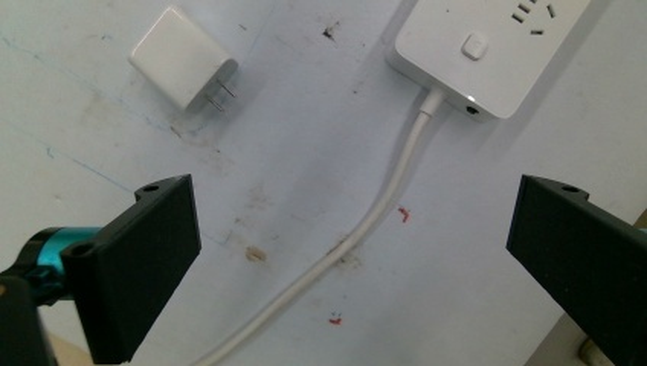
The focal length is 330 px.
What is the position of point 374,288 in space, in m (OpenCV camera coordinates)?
(0.038, 0.079, 0.247)

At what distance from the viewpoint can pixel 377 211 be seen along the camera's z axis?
0.772ft

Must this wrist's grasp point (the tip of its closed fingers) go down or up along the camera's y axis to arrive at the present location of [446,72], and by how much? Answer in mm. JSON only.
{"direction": "up", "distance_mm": 68}

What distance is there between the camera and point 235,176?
23.8cm

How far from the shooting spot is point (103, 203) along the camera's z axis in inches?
9.50

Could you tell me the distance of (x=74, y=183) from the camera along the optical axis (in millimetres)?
240

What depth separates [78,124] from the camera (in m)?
0.234

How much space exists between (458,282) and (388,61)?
6.62 inches

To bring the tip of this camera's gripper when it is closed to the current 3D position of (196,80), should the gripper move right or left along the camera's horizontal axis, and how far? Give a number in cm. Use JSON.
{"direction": "left", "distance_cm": 9.0}

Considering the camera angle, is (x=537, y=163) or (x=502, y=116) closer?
(x=502, y=116)

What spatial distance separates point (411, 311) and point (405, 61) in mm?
179

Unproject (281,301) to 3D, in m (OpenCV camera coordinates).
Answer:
(-0.032, 0.088, 0.248)

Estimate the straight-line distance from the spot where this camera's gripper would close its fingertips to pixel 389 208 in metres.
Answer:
0.134

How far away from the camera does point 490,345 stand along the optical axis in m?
0.253

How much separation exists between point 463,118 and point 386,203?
80 millimetres

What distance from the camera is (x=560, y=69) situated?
0.737 ft

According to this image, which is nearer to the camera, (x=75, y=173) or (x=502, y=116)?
(x=502, y=116)

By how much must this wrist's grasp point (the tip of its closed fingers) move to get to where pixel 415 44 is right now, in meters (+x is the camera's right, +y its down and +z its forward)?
(0.045, -0.084, 0.084)

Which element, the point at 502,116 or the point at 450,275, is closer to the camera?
the point at 502,116

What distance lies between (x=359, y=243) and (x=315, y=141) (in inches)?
3.18

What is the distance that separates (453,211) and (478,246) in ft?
0.107

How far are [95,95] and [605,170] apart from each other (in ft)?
1.195

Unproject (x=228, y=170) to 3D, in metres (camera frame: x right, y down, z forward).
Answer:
(-0.068, -0.009, 0.237)

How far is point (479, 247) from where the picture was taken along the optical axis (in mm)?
242

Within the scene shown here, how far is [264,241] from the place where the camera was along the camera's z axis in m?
0.244
